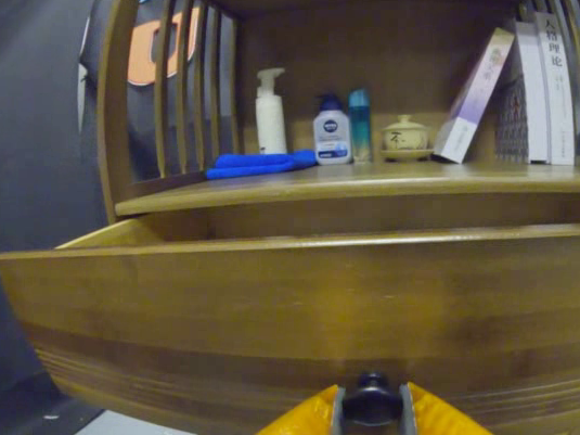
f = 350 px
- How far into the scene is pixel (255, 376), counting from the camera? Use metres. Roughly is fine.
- 0.15 metres
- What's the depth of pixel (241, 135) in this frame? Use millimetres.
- 621 millimetres
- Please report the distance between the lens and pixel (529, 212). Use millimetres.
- 288 millimetres
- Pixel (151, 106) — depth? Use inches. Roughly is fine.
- 39 inches
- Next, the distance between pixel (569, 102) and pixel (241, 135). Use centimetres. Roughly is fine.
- 53 centimetres
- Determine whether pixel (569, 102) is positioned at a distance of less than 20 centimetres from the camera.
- no
